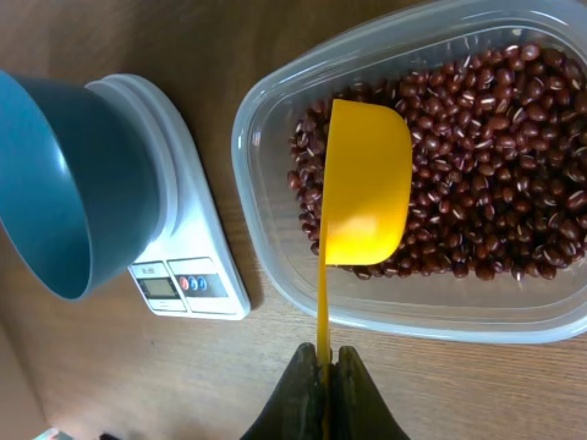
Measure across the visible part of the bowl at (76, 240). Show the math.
True size ≈ 14.2 cm
Opposite edges: (16, 76), (119, 273)
Size in pixels = √((119 − 16)² + (273 − 76)²) = 222 px
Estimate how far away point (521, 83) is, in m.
0.144
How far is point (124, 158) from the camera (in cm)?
27.0
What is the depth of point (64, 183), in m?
0.360
